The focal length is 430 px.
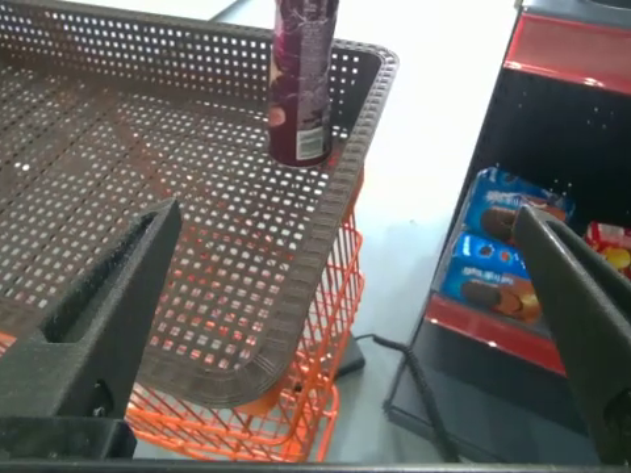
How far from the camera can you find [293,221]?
1.215ft

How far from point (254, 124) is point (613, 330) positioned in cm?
41.6

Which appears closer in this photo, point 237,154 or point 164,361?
point 164,361

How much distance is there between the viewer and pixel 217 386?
237mm

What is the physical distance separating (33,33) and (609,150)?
734 millimetres

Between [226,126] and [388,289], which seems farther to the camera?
[388,289]

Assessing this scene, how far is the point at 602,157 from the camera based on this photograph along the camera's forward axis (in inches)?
22.71

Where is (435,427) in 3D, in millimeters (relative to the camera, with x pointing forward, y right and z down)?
(888, 250, 398)

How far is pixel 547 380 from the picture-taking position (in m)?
0.940

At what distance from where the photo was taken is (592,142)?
57.5cm

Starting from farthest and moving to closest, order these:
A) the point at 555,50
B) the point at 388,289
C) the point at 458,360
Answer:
the point at 388,289 > the point at 458,360 > the point at 555,50

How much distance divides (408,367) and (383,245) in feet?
1.511

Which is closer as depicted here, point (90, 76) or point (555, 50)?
point (555, 50)

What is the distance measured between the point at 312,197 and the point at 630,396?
1.046 feet

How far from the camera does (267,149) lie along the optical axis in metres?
0.429

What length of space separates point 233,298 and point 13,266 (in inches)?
7.40

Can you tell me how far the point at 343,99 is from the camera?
438mm

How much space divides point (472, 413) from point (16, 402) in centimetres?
97.5

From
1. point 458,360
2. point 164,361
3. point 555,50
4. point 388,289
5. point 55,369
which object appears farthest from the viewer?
point 388,289

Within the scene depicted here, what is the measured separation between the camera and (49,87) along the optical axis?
0.509 m

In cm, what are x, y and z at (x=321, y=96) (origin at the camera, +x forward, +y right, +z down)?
(34.7, 0.5, -11.2)

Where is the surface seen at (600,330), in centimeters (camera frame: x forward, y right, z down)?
(9.1, 6.0, 2.0)

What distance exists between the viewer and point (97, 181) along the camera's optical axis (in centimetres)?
40.7
